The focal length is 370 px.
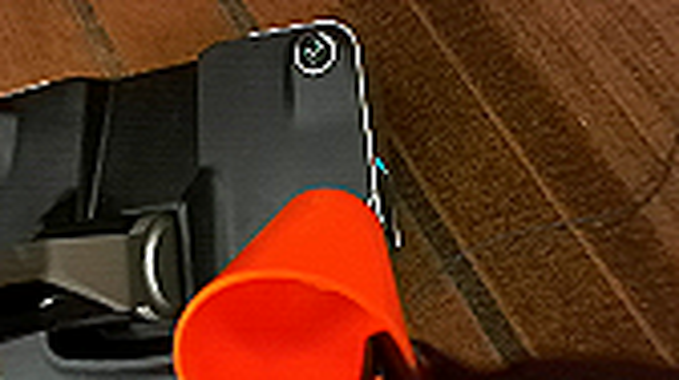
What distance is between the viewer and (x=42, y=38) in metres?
0.914

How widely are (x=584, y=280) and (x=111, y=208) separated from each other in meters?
0.773

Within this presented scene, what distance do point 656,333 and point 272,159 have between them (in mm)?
707

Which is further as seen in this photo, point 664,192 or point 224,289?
point 664,192

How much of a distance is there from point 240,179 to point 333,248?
33.9 cm

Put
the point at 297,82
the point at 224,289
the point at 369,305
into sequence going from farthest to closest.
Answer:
1. the point at 297,82
2. the point at 224,289
3. the point at 369,305

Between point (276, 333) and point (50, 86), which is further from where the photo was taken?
point (50, 86)

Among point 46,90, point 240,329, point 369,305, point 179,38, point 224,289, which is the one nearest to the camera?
point 369,305

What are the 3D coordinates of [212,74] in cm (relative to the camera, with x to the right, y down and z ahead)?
(-17.3, -15.7, 49.7)

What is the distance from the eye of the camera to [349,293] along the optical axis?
0.372 ft

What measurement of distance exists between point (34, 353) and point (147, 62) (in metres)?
0.643

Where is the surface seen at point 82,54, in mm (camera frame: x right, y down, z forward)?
(-624, -331, 887)

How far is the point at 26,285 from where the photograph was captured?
0.259 metres

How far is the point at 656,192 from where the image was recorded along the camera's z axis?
2.099ft

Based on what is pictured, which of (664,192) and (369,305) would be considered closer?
(369,305)

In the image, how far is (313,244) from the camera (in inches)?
5.44

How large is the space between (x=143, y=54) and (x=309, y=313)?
35.26 inches

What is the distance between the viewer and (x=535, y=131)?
26.82 inches

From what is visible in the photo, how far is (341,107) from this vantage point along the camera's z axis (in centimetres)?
45.2

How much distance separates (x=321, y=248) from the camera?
0.136 metres

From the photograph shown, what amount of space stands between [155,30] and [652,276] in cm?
112.8

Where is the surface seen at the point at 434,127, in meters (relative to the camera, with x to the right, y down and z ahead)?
(0.186, -0.122, 0.712)

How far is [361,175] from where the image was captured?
430 millimetres
